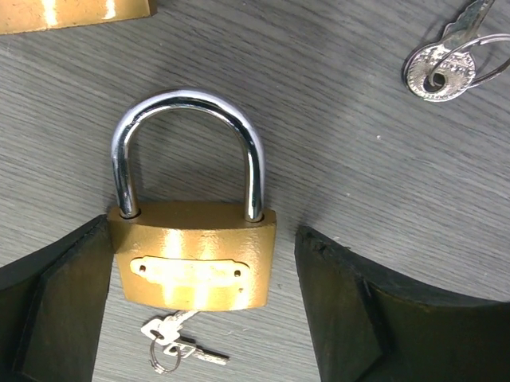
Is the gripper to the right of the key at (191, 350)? yes
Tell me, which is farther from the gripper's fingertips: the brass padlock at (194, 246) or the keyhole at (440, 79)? the keyhole
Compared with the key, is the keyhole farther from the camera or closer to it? closer
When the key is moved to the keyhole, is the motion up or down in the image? up
